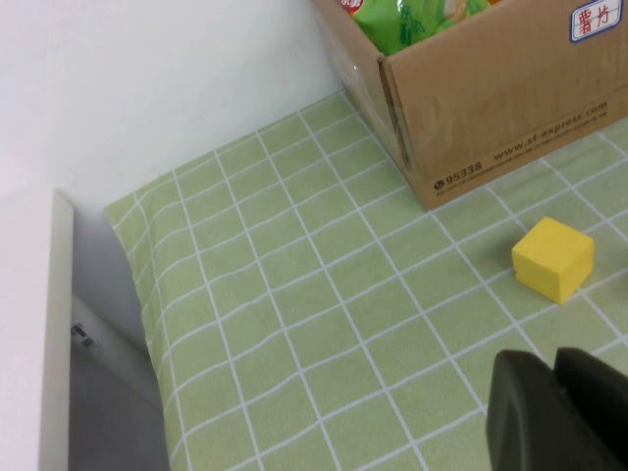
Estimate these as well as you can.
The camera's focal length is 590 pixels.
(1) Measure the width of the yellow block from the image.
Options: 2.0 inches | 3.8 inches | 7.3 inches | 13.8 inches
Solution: 2.0 inches
